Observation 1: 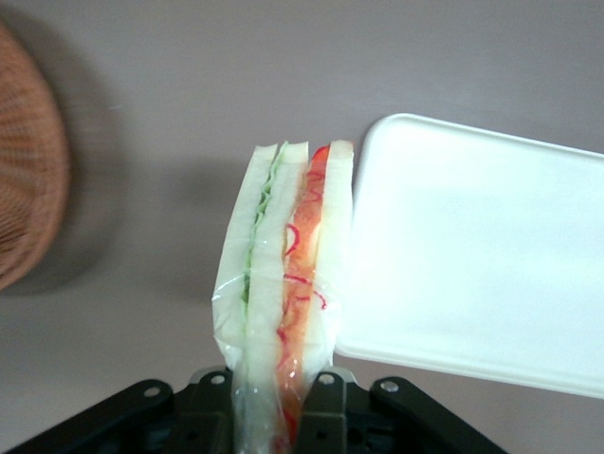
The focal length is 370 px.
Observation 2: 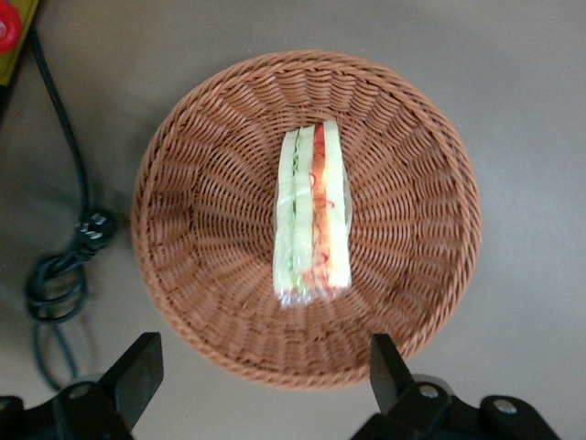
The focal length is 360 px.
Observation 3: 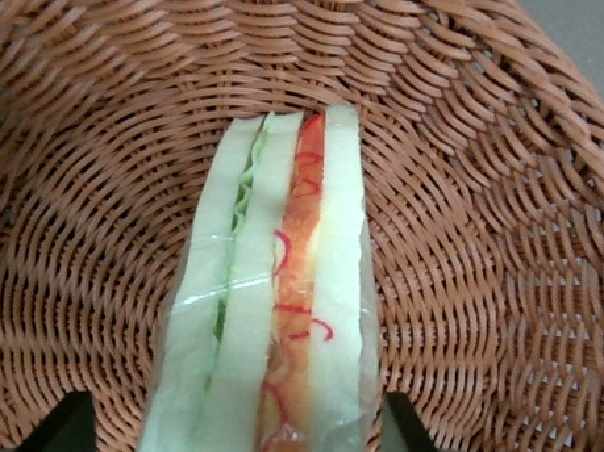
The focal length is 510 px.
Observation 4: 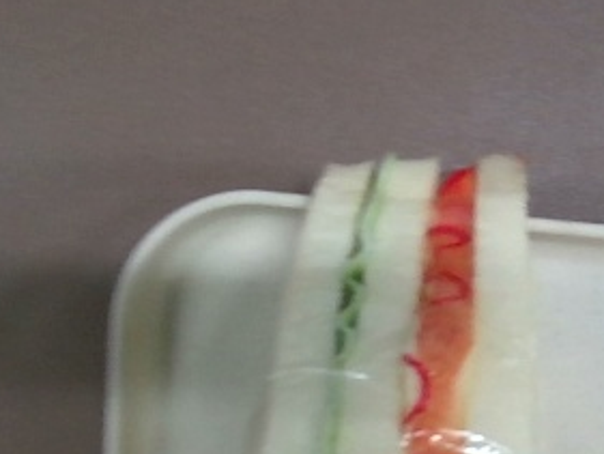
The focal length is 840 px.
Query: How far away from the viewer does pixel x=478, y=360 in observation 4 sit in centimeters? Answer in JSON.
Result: {"result_cm": 15.2}
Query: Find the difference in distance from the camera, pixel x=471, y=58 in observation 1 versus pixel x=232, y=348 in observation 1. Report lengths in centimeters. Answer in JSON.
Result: {"result_cm": 23.1}
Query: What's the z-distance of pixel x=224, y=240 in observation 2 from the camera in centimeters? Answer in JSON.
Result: {"result_cm": 34.8}
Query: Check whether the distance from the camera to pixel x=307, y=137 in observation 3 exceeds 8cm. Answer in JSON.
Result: {"result": true}
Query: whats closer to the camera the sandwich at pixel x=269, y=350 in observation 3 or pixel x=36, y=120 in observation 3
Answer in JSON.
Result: {"result": "sandwich at pixel x=269, y=350 in observation 3"}
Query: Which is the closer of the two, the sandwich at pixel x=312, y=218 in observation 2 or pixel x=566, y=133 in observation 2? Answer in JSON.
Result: {"result": "sandwich at pixel x=312, y=218 in observation 2"}
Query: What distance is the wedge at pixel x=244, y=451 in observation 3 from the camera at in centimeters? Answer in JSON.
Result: {"result_cm": 10.9}
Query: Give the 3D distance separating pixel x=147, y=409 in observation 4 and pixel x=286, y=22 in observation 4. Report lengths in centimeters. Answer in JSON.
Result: {"result_cm": 10.5}
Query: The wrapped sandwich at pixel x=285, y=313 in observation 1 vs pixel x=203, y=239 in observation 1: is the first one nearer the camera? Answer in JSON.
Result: {"result": true}
